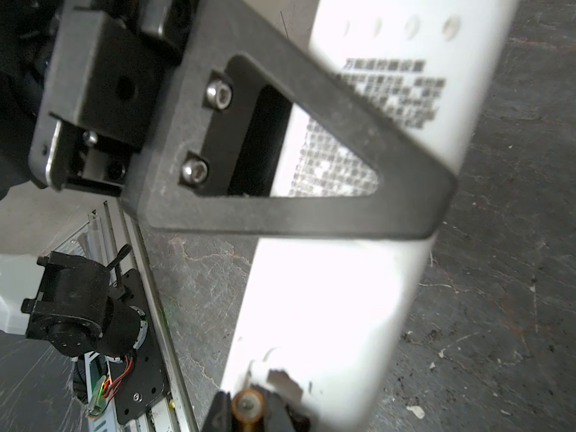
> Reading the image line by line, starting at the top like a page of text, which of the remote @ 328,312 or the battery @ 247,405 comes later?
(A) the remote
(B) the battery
B
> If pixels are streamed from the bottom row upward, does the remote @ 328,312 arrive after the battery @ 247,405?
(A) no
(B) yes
B
